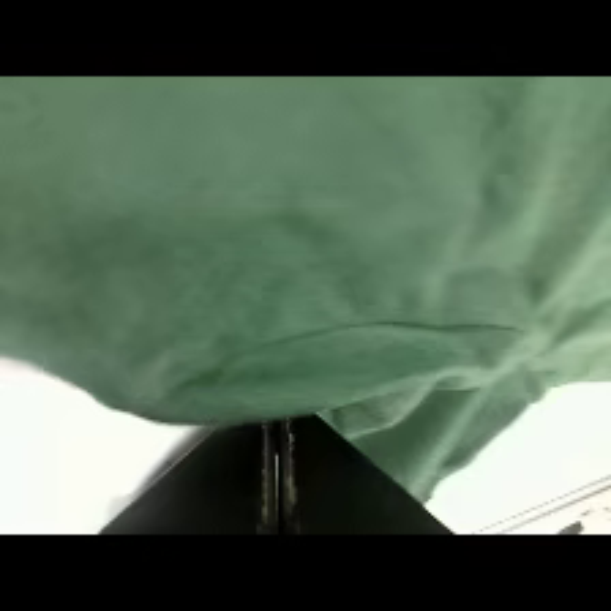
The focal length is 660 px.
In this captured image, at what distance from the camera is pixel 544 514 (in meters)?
0.455

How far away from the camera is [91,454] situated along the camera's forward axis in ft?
0.555

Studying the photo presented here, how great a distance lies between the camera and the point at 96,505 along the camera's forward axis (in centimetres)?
18.5

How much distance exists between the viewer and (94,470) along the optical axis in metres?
0.174

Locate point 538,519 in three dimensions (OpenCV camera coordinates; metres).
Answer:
(0.177, 0.142, 0.456)

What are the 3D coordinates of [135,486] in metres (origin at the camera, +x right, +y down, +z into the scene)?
(-0.043, 0.049, 0.188)

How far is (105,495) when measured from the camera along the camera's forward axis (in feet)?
0.602

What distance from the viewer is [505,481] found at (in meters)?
0.365

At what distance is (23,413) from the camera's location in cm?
14.8

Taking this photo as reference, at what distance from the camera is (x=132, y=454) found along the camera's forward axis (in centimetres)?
17.7

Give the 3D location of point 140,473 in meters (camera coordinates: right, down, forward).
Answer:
(-0.041, 0.044, 0.185)

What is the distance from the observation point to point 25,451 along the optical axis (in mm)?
156
